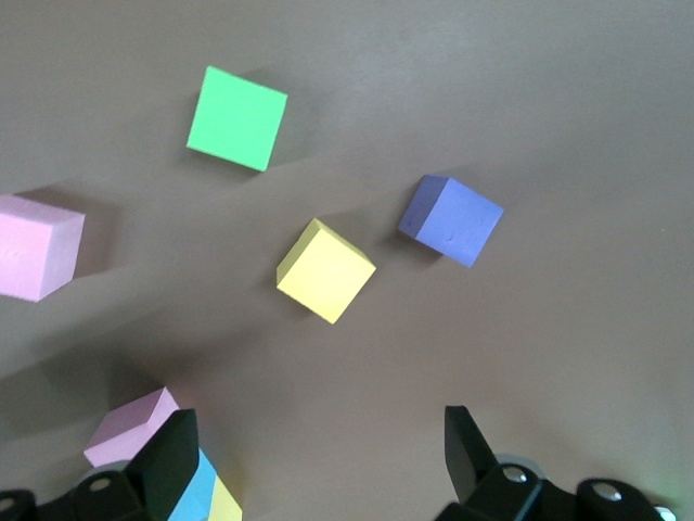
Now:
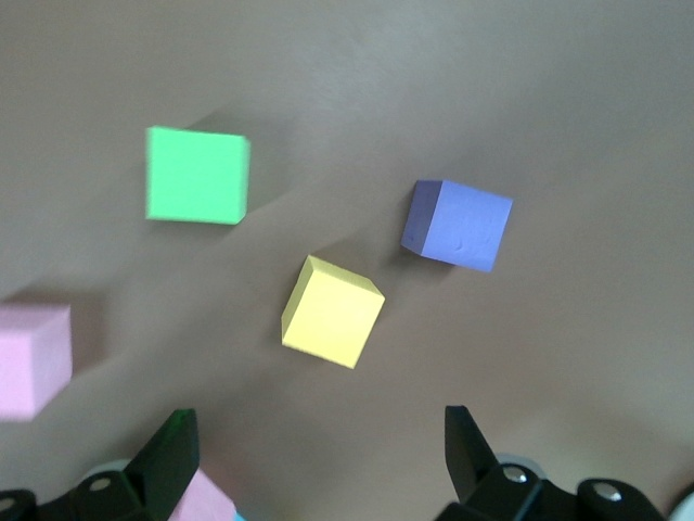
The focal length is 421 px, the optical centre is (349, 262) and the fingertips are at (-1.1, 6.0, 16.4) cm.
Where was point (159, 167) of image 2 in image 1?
[207, 104]
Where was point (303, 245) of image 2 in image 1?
[311, 208]
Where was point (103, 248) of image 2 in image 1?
[131, 166]
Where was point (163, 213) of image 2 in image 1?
[199, 146]
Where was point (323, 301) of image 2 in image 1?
[320, 259]
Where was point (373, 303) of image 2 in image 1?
[364, 270]
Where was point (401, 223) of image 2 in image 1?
[402, 209]
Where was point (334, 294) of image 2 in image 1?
[332, 254]
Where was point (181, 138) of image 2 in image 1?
[232, 83]
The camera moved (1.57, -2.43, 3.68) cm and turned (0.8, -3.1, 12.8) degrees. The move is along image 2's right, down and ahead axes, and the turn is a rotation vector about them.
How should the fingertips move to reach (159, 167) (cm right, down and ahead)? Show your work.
In image 1: (207, 104)
Lens distortion: small
Corrected for the turn = (207, 104) rotated by (-0.8, 3.1, -12.8) degrees = (202, 145)
Shift in x = 202 - 159 = 43 px
Pixels from centre = 202 - 349 = -147 px
Depth = (focal length * move right - pixels from centre * move ahead) / shift = (421 * 1.57 - (-147) * 3.68) / 43 = (660.97 - (-540.96)) / 43 = 1201.93 / 43 = 28.0 cm
Right of the camera = (x - centre x) * depth / focal length = (159 - 349) * 28.0 / 421 = -12.6 cm
Down from the camera = (y - centre y) * depth / focal length = (167 - 262) * 28.0 / 421 = -6.3 cm
Offset = (right, down, depth) - fingertips = (-12.6, -6.3, 28.0) - (-1.1, 6.0, 16.4) = (-11.5, -12.3, 11.6) cm
Between the fingers? no
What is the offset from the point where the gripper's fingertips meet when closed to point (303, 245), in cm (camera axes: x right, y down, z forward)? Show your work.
In image 1: (311, 208)
Lens distortion: small
Corrected for the turn = (311, 208) rotated by (-0.8, 3.1, -12.8) degrees = (323, 221)
Shift in y = 221 - 245 = -24 px
Pixels from centre = 221 - 262 = -41 px
Depth = (focal length * move down - pixels from centre * move ahead) / shift = (421 * (-2.43) - (-41) * 3.68) / (-24) = (-1023.03 - (-150.88)) / (-24) = -872.15 / (-24) = 36.3 cm
Right of the camera = (x - centre x) * depth / focal length = (303 - 349) * 36.3 / 421 = -4.0 cm
Down from the camera = (y - centre y) * depth / focal length = (245 - 262) * 36.3 / 421 = -1.5 cm
Offset = (right, down, depth) - fingertips = (-4.0, -1.5, 36.3) - (-1.1, 6.0, 16.4) = (-2.9, -7.5, 19.9) cm
Between the fingers? no
